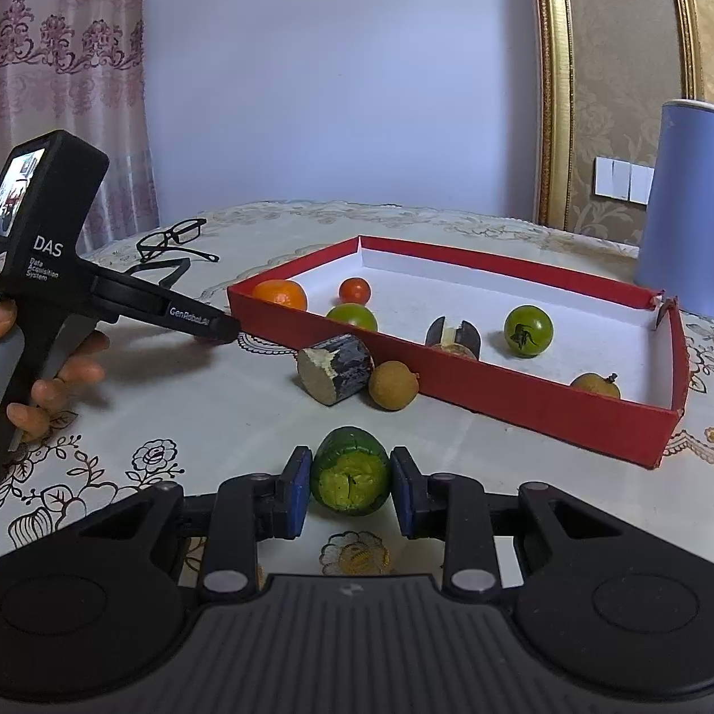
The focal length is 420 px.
Between the red tomato and the red box, the one closer to the camera is the red box.
A gripper closing on the brown fruit at (394, 385) needs an opening of about 3 cm.
For the brown fruit at (394, 385) versus the blue kettle, the deeper object is the blue kettle.
